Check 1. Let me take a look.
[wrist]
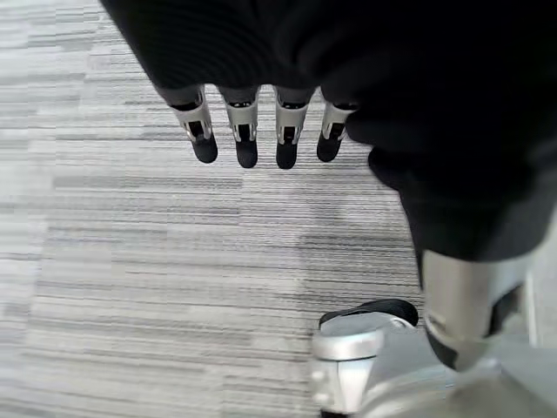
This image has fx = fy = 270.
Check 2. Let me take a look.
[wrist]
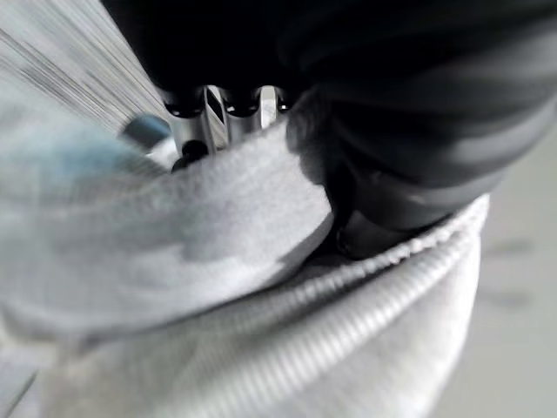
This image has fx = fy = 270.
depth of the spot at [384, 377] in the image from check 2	2.9 in.
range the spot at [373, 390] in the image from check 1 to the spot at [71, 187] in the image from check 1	30.9 in.
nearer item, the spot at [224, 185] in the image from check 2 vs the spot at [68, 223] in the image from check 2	The spot at [224, 185] in the image from check 2.
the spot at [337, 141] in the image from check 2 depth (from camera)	3.1 in.
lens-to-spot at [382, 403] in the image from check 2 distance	2.8 in.
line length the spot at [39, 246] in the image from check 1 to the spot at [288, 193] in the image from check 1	23.8 in.
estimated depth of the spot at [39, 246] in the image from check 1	25.6 in.
